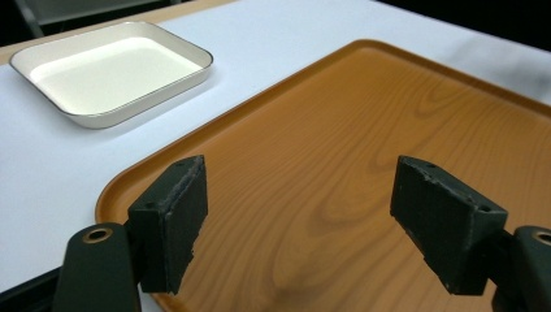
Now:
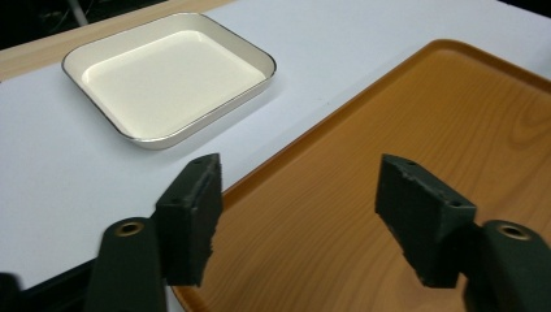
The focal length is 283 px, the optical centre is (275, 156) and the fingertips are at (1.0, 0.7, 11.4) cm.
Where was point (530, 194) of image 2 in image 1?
[429, 150]
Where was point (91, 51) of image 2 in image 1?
[40, 52]
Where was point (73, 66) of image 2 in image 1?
[21, 64]
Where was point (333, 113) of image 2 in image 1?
[260, 93]
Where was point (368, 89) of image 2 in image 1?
[295, 75]
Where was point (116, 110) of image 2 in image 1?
[60, 96]
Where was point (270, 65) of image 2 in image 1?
[208, 59]
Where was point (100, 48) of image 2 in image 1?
[49, 50]
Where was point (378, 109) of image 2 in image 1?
[303, 93]
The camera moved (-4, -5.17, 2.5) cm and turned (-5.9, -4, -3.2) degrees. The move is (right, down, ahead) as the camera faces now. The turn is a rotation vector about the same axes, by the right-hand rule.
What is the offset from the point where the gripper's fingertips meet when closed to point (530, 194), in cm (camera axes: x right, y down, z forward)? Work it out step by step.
Same point in image 1: (429, 150)
Lens distortion: small
With the camera's turn undone = (429, 150) rotated by (5.9, 4, 3.2) degrees = (458, 129)
Parallax in x = 458 - 530 = -72 px
Pixels from centre = 458 - 275 = 183 px
Depth = (focal length * move right - pixels from centre * move ahead) / parallax = (283 * (-4) - 183 * 2.5) / (-72) = (-1132 - 457.5) / (-72) = -1589.5 / (-72) = 22.1 cm
Right of the camera ≈ 20.1 cm
Down from the camera ≈ 3.0 cm
From the fingertips = (right, down, depth) - fingertips = (20.1, 3.0, 22.1) - (1.0, 0.7, 11.4) = (19.1, 2.3, 10.7) cm
Would the fingertips close on that exact spot? no
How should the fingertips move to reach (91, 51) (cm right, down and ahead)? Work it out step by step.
Same point in image 1: (40, 52)
Lens distortion: small
With the camera's turn undone = (40, 52) rotated by (5.9, 4, 3.2) degrees = (69, 12)
Parallax in y = 12 - 51 = -39 px
Pixels from centre = 12 - 156 = -144 px
Depth = (focal length * move down - pixels from centre * move ahead) / parallax = (283 * (-5.17) - (-144) * 2.5) / (-39) = (-1463.11 - (-360)) / (-39) = -1103.11 / (-39) = 28.3 cm
Right of the camera ≈ -18.7 cm
Down from the camera ≈ -10.6 cm
From the fingertips = (right, down, depth) - fingertips = (-18.7, -10.6, 28.3) - (1.0, 0.7, 11.4) = (-19.7, -11.3, 16.9) cm
Would the fingertips close on that exact spot? no
